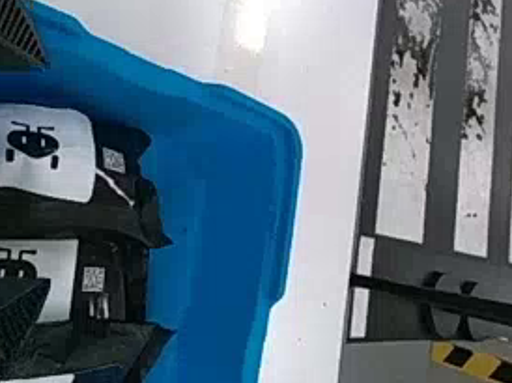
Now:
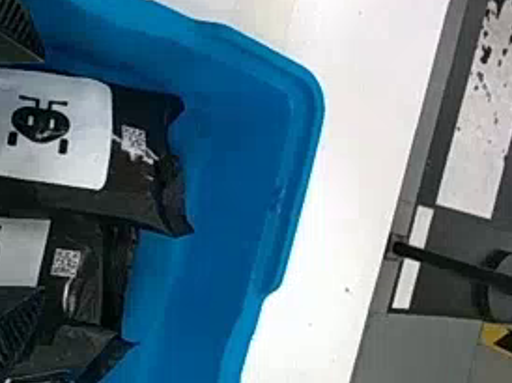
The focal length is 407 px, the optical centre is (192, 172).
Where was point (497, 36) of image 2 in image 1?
[404, 82]
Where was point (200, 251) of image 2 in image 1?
[209, 274]
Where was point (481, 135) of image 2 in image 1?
[404, 169]
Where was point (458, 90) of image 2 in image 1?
[380, 130]
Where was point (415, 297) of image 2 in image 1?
[369, 324]
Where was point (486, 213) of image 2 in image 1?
[418, 238]
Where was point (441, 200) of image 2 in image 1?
[380, 230]
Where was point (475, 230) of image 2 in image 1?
[411, 255]
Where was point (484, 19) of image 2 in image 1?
[391, 69]
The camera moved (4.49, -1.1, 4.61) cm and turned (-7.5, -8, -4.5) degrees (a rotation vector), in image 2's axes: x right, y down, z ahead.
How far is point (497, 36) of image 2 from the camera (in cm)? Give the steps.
Same point in image 1: (404, 82)
Lens distortion: small
Corrected for the turn = (404, 82) rotated by (7.5, 8, 4.5) degrees = (503, 35)
Parallax in x = 503 - 497 = 6 px, too small to triangulate
Depth ≈ 164.9 cm
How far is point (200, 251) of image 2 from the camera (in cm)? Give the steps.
Same point in image 1: (209, 274)
Lens distortion: small
Corrected for the turn = (209, 274) rotated by (7.5, 8, 4.5) degrees = (260, 223)
Parallax in x = 260 - 200 = 60 px
Pixels from centre = 260 - 192 = 68 px
Depth = (focal length × move right - pixels from centre × move ahead) / parallax = (407 × 4.49 - 68 × 4.61) / 60 = (1827.43 - 313.48) / 60 = 1513.95 / 60 = 25.2 cm
